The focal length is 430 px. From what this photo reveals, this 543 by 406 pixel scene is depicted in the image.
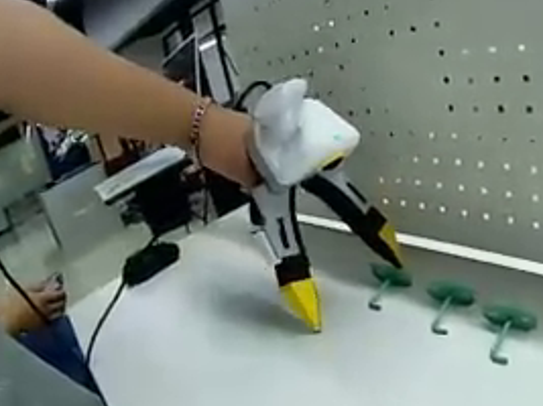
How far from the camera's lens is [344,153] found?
1.114 feet

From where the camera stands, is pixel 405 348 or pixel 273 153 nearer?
pixel 405 348

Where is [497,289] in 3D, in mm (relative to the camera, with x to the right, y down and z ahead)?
(195, 72, 331)

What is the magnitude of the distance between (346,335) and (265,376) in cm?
7.7

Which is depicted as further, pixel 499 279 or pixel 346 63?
pixel 346 63

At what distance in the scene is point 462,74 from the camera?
1.080 feet

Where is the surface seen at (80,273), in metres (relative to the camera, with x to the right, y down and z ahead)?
(-1.657, 0.506, 3.391)

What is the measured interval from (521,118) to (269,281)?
0.315 m

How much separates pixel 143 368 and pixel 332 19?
404 millimetres

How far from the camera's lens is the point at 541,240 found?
31.9 cm

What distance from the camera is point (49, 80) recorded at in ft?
1.014

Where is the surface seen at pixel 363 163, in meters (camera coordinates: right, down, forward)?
(0.101, -0.045, 0.476)

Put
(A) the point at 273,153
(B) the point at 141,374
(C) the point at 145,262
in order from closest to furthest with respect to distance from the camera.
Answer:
(A) the point at 273,153 < (B) the point at 141,374 < (C) the point at 145,262

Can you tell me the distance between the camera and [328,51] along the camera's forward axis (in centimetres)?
45.3

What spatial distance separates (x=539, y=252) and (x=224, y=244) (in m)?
0.445

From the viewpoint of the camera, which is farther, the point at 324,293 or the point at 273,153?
the point at 324,293

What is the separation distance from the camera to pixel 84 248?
410.9cm

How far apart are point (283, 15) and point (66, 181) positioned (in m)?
4.163

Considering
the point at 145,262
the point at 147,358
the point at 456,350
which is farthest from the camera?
the point at 145,262

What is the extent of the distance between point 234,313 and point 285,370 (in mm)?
126

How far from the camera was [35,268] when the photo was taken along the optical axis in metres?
4.158

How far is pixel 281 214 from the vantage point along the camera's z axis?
371mm

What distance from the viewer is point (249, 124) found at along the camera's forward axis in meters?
0.391
